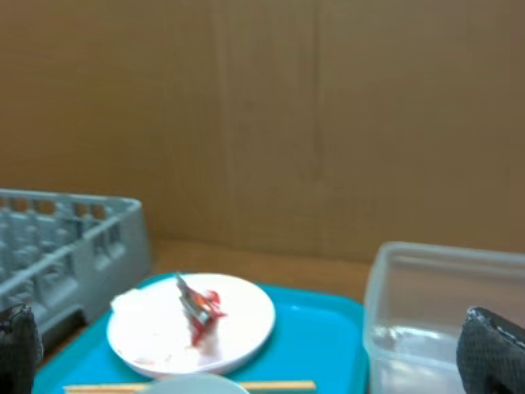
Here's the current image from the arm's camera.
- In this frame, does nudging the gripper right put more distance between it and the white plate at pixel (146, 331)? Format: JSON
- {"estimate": true}
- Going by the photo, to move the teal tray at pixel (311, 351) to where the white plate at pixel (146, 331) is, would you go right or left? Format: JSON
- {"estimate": "left"}
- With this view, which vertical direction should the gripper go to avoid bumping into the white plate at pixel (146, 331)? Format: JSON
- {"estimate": "up"}
